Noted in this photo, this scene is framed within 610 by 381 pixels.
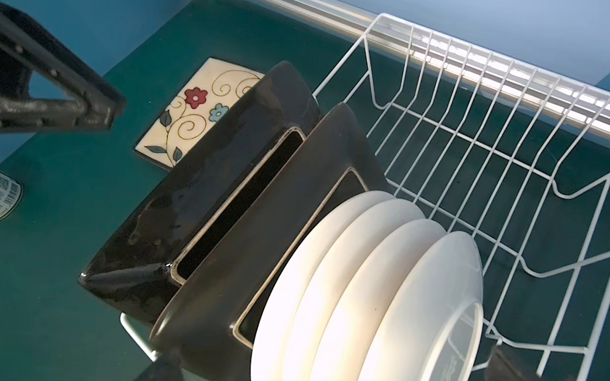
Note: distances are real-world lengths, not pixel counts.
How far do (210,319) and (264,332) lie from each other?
0.037m

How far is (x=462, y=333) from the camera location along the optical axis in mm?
239

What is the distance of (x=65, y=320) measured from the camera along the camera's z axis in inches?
17.44

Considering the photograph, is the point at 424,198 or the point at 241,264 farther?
the point at 424,198

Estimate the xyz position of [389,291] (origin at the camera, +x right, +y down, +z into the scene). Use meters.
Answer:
(0.056, 0.061, 0.208)

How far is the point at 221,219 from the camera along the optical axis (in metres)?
0.247

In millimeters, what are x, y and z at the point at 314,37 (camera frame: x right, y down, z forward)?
(19, -266, 589)

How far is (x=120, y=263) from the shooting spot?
0.224 meters

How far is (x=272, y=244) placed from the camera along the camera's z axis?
8.64 inches

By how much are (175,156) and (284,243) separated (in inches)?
13.89

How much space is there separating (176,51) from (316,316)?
0.600 m

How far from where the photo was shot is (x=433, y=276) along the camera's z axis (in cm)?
21.8

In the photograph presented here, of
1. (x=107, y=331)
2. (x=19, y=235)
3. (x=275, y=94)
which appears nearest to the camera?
(x=275, y=94)

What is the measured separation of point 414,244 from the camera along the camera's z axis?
0.754ft

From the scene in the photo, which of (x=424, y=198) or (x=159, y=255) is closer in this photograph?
(x=159, y=255)

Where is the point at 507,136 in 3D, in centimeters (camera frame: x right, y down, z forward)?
(28.0, -7.0, 42.5)

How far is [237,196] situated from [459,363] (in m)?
0.211

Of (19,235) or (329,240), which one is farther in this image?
(19,235)

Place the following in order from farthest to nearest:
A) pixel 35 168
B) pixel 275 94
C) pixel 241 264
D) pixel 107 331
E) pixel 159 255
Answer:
pixel 35 168, pixel 107 331, pixel 275 94, pixel 159 255, pixel 241 264

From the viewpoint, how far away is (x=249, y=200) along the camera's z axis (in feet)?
0.840

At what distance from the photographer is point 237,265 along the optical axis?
0.211m

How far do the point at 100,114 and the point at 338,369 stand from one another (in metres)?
0.195

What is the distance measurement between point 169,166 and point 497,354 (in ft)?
1.636
